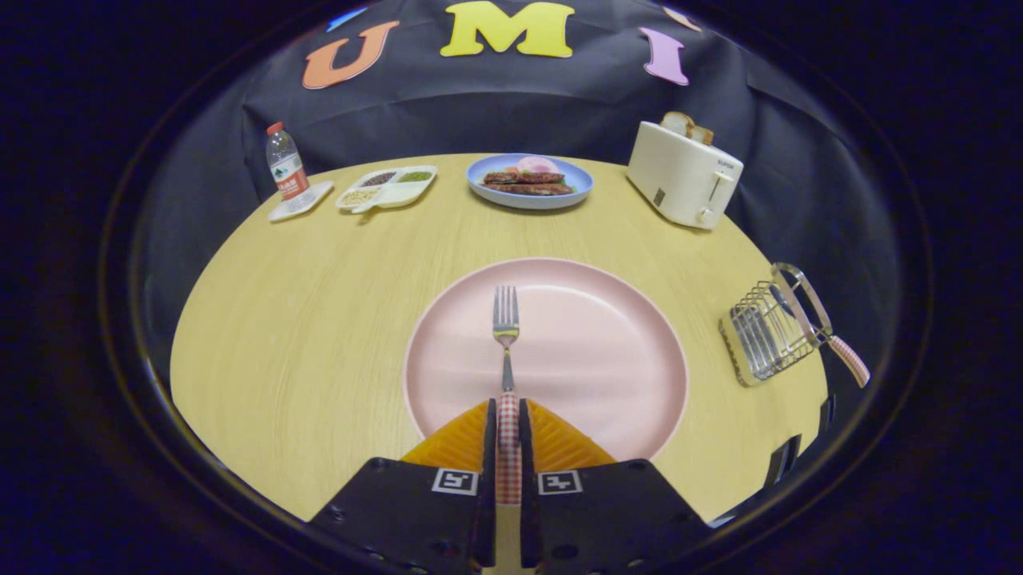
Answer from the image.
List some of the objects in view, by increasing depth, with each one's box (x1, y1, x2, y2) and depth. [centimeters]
pink plate: [404, 258, 688, 460], 19.5 cm
white toaster: [627, 121, 743, 229], 28.8 cm
white divided dish: [336, 165, 436, 214], 33.6 cm
blue oval plate: [467, 153, 594, 210], 40.9 cm

